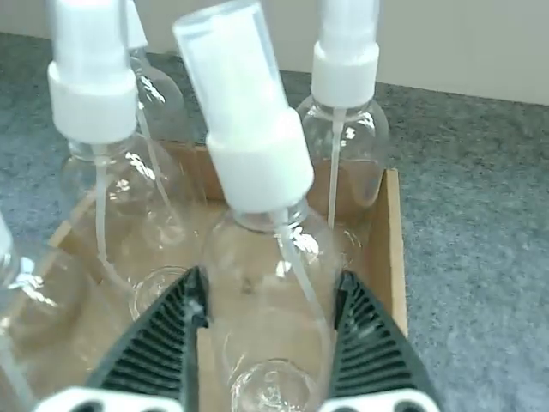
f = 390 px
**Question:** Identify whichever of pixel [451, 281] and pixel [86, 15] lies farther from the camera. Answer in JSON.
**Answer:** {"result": "pixel [451, 281]"}

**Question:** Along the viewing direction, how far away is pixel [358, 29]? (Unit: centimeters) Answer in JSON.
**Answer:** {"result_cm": 11.9}

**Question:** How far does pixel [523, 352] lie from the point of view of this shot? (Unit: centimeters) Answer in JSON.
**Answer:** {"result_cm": 17.8}

